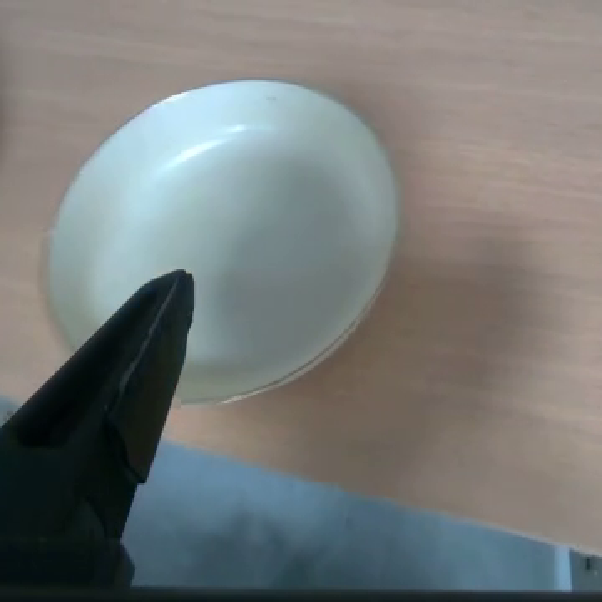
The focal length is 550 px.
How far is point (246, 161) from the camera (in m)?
0.24
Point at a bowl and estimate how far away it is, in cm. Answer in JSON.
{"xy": [236, 189], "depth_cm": 24.1}
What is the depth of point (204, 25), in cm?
29.0
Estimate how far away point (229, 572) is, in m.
0.91
